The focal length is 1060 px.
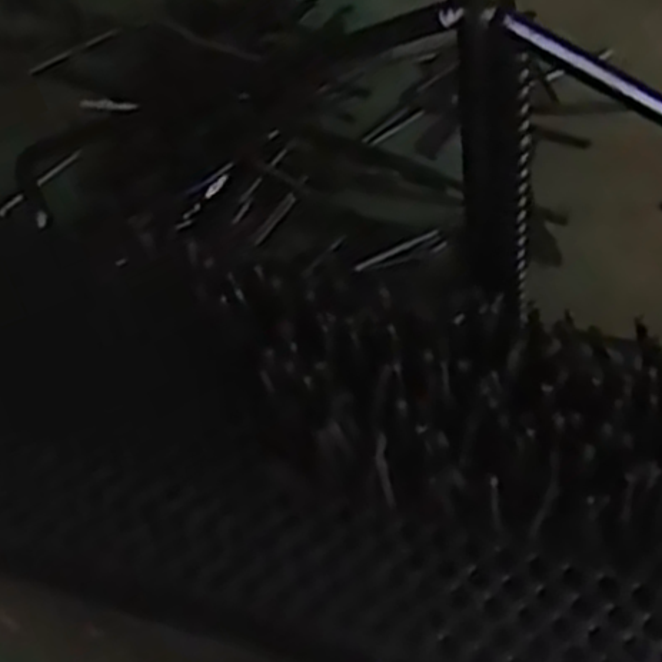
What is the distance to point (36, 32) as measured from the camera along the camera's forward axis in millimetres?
607

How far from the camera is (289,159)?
1.789ft

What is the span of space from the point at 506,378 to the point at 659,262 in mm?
185

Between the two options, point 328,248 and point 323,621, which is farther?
point 328,248

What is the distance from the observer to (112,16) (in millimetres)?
610

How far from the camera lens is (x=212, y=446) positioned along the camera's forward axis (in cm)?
38.9

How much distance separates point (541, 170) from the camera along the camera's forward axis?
1.773ft

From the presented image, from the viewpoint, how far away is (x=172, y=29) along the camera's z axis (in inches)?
24.47

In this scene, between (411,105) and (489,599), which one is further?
(411,105)

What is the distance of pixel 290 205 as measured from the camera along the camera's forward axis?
21.21 inches

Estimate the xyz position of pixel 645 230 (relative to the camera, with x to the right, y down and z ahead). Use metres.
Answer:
(0.156, -0.050, 0.527)

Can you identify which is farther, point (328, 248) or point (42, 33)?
point (42, 33)

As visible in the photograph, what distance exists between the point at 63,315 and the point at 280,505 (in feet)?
0.455

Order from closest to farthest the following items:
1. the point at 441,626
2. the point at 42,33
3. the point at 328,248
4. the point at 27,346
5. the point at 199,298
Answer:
the point at 441,626 < the point at 199,298 < the point at 27,346 < the point at 328,248 < the point at 42,33

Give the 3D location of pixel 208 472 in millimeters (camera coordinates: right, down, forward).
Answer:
(-45, 51, 390)

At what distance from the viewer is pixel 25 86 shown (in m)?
0.613

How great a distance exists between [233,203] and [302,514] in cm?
20.5

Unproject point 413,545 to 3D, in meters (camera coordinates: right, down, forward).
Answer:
(0.029, 0.074, 0.376)

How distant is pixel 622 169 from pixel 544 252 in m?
0.066

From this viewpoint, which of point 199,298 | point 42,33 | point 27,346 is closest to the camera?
point 199,298

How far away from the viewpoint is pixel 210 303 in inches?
15.65

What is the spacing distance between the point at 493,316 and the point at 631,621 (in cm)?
11.0

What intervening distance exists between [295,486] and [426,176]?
222 mm
